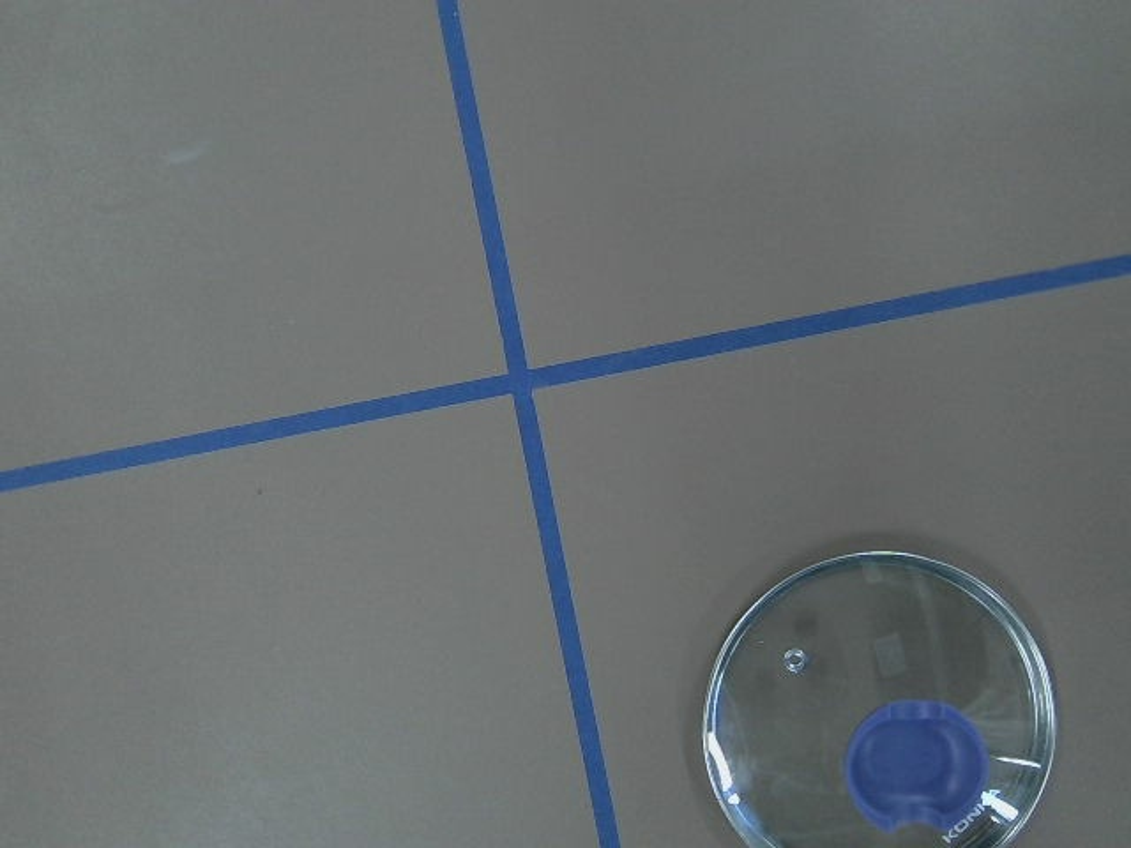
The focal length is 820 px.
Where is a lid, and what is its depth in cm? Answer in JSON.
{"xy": [877, 714], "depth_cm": 35.9}
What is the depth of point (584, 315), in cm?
40.9
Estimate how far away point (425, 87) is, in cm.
40.7
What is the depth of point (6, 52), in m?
0.409
